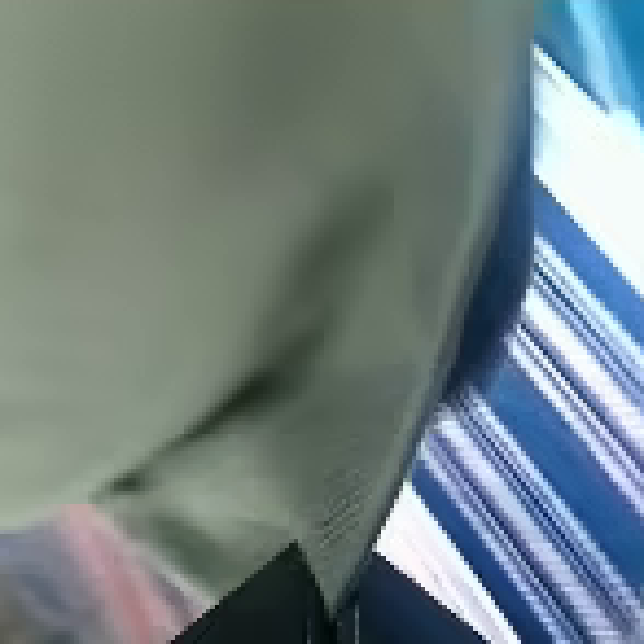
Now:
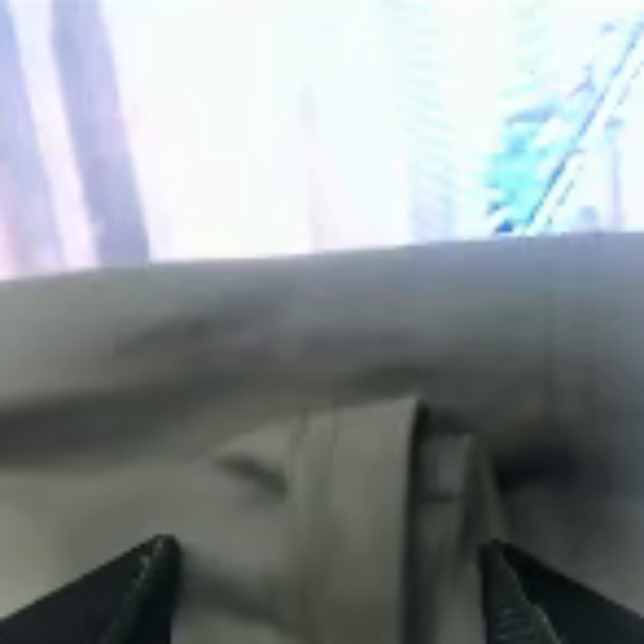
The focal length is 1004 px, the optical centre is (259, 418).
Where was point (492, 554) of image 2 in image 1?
moved
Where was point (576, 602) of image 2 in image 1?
on the gripper
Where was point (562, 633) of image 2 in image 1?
on the gripper
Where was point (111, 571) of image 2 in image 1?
on the gripper
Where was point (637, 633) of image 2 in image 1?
on the gripper
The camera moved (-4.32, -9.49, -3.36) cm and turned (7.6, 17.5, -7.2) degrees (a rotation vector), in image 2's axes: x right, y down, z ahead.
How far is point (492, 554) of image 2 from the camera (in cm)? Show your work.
Match in image 1: it moved, so can't triangulate
Depth ≈ 16.3 cm
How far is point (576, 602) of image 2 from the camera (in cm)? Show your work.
Match in image 1: it moves with the camera, so can't triangulate
Depth ≈ 13.8 cm
